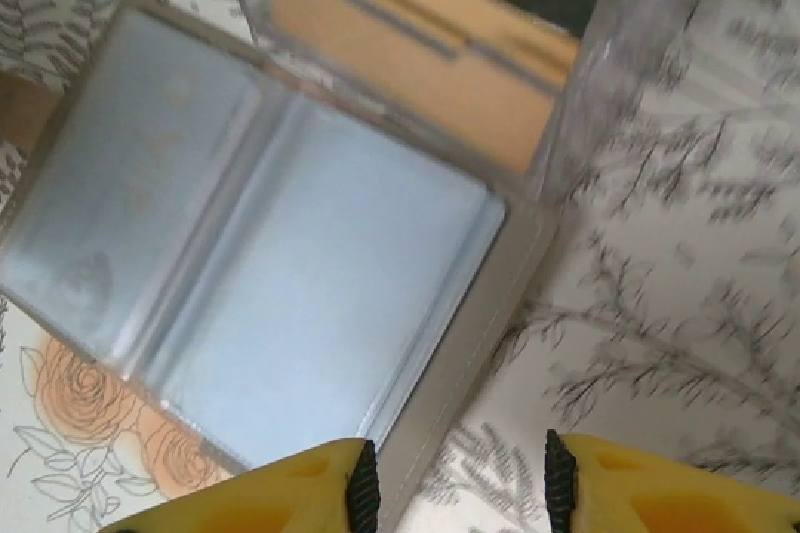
Q1. Can the hand, opened 7 cm, get around the card holder?
A) Yes
B) No
A1. B) No

